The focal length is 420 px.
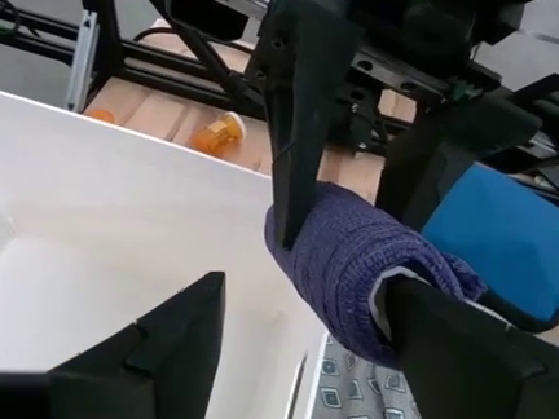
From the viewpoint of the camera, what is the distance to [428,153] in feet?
0.550

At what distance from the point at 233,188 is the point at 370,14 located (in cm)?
20.3

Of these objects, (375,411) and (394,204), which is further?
(375,411)

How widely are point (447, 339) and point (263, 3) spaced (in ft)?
0.434

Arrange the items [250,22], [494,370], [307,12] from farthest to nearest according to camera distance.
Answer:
[250,22] → [307,12] → [494,370]

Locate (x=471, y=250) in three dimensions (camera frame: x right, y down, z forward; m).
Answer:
(0.243, 0.052, 0.539)

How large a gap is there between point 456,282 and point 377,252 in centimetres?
2.3

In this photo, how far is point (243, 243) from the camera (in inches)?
15.29

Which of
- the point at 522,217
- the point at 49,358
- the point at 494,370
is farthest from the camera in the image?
the point at 522,217

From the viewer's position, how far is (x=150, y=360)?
0.198 feet

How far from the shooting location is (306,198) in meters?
0.152

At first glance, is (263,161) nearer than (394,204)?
No

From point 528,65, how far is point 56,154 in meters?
3.078

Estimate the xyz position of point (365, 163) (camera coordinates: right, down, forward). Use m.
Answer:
(0.133, -0.071, 0.662)

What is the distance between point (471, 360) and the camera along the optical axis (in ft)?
0.229

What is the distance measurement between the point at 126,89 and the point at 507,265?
1.958 feet

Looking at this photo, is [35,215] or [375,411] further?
[35,215]

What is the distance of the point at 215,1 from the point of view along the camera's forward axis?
167 mm

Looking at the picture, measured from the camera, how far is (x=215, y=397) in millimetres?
419

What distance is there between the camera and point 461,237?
54.4 centimetres

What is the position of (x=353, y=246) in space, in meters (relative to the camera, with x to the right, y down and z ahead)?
(0.020, 0.010, 0.117)

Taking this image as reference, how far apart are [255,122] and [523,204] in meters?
0.398

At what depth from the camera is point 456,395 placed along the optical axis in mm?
74
